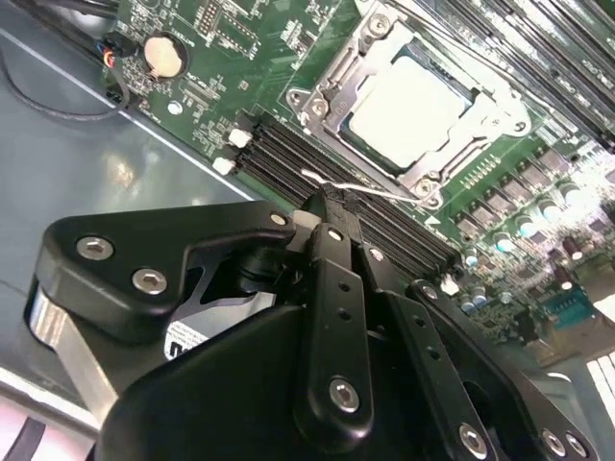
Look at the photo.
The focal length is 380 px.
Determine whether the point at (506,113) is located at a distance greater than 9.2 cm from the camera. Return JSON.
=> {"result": true}
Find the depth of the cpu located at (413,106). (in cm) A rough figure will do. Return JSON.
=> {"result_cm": 18}
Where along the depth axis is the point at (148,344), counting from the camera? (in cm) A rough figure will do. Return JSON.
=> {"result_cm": 7}
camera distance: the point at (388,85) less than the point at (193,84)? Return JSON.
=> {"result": true}
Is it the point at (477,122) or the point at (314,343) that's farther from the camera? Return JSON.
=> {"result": "point at (477,122)"}
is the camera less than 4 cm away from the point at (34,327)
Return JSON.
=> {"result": false}
